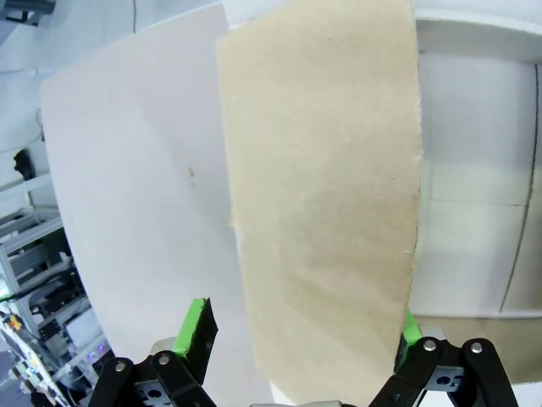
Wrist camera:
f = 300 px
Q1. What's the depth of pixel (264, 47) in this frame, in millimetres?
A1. 133 millimetres

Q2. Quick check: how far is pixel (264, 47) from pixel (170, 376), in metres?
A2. 0.144 metres

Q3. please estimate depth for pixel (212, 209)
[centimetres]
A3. 32.4 centimetres

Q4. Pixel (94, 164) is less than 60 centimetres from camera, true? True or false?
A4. True

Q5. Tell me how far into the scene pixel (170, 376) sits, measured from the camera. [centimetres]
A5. 8.3 centimetres

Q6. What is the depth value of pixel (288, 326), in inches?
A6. 7.5 inches

